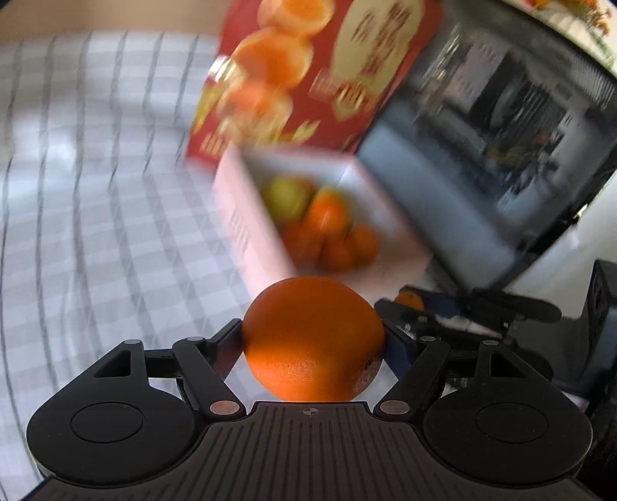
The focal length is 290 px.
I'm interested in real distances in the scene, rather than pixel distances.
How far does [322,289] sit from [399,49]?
1.194 ft

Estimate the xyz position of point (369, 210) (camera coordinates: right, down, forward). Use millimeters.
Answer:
(85, -63, 401)

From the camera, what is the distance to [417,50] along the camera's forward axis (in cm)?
32.1

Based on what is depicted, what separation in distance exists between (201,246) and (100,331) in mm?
133

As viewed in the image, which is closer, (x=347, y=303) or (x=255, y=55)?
(x=347, y=303)

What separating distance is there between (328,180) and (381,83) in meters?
0.167

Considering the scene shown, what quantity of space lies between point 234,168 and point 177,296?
0.467 ft

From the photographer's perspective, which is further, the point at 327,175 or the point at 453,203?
the point at 327,175

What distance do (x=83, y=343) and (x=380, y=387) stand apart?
270 millimetres

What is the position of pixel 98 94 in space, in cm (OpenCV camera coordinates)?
(-25.0, -19.1, 23.4)

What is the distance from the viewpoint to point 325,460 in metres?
0.044

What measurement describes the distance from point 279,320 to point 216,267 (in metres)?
0.173

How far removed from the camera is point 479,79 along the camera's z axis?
294 mm

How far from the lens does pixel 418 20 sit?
274 millimetres

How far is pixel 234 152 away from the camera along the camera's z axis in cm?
29.0

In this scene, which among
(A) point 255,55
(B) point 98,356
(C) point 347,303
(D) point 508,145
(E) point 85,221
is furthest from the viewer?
(D) point 508,145

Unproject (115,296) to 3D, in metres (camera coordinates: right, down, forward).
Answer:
(-0.164, 0.035, 0.204)

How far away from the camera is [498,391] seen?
58 mm

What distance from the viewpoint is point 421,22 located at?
10.96 inches

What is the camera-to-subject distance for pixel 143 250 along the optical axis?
244 millimetres

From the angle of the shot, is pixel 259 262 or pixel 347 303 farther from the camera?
pixel 259 262

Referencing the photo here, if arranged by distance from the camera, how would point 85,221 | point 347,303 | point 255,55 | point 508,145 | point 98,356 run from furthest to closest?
point 508,145 > point 255,55 > point 85,221 > point 98,356 > point 347,303

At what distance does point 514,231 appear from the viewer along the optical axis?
41.0cm
